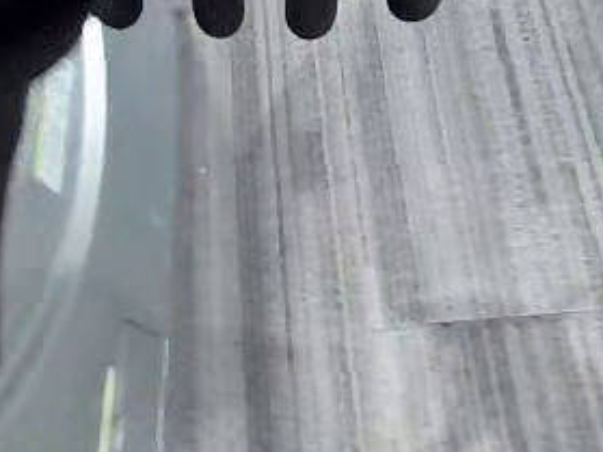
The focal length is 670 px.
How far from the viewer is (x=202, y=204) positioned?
0.570 m

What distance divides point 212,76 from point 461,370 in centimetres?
33.6

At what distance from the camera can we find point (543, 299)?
1.625 feet

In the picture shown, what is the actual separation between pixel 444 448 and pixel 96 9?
40.3 cm

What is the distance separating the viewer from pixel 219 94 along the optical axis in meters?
0.609

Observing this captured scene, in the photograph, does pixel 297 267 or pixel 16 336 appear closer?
pixel 16 336

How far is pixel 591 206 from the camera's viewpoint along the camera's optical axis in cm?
51.4

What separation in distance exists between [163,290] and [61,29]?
18.70 inches

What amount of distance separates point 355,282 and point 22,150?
0.257 meters

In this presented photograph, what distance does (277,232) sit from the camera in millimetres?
549

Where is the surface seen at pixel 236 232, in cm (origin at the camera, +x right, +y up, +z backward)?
(-5.3, -0.5, -55.5)

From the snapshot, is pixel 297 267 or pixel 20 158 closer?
pixel 20 158

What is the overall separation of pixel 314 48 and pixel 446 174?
0.573 ft

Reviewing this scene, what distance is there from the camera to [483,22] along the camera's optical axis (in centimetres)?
59.0

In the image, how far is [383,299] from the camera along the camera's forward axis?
515 mm

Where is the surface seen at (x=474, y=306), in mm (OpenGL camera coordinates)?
(127, -58, -501)

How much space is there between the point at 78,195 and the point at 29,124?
5.2 cm

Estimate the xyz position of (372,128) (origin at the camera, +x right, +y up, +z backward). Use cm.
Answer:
(6.1, 8.3, -56.9)

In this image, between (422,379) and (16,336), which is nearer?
(16,336)

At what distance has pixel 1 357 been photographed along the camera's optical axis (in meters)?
0.338

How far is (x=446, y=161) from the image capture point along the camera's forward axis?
546 mm
